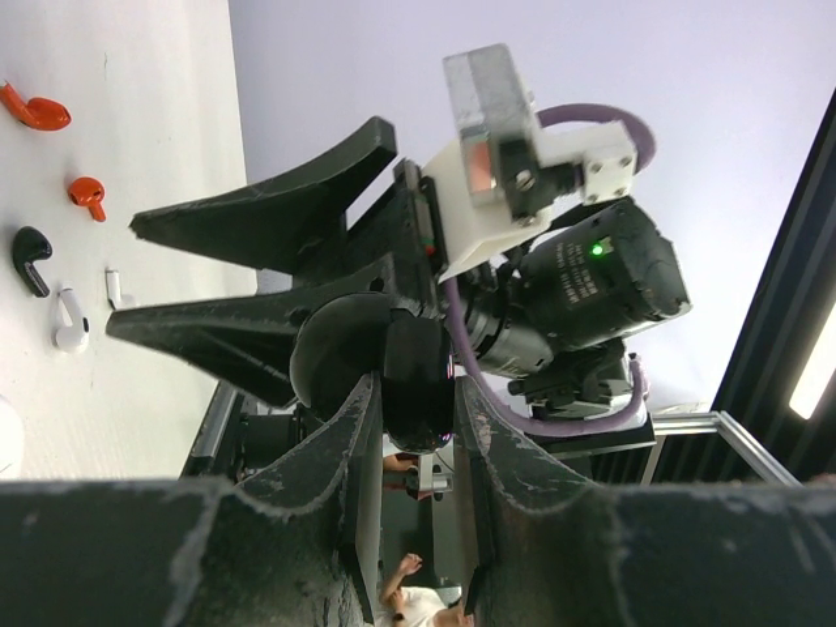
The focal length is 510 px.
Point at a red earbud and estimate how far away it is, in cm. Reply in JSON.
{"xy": [42, 114], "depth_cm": 22.6}
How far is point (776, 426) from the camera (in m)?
2.333
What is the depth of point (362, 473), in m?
0.089
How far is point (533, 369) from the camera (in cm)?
28.3
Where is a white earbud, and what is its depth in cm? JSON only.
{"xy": [71, 336], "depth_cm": 24.7}
